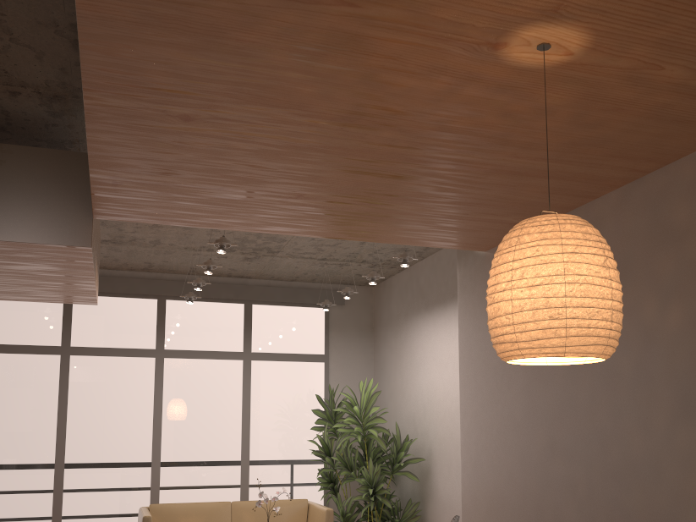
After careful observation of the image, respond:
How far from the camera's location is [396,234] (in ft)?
15.8

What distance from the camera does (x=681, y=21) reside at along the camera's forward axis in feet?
7.66

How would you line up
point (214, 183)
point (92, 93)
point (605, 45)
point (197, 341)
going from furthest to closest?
point (197, 341)
point (214, 183)
point (92, 93)
point (605, 45)

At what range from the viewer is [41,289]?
5.77 m

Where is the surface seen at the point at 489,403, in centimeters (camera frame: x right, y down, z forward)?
(96, 97, 501)

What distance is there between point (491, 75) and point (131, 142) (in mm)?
1590

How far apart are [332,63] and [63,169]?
2492mm

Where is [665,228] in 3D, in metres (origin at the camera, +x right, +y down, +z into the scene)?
(1.50, -0.15, 3.51)

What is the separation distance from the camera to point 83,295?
6.01m

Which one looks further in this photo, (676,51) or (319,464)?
(319,464)

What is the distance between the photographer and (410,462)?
753cm

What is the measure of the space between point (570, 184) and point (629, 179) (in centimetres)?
29

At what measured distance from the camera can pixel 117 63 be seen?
2644 millimetres

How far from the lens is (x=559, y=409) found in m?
4.20

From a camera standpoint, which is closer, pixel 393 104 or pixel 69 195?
pixel 393 104

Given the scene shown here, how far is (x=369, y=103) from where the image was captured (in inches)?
115

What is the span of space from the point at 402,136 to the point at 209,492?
6.46 m

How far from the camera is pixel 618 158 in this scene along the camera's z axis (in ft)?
11.4

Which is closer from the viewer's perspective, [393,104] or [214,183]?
[393,104]

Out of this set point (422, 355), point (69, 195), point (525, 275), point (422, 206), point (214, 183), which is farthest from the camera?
point (422, 355)

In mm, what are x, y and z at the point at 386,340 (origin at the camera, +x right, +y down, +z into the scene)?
(475, 973, 9077)

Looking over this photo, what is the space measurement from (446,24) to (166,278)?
707 cm

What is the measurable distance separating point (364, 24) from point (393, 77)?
36 cm
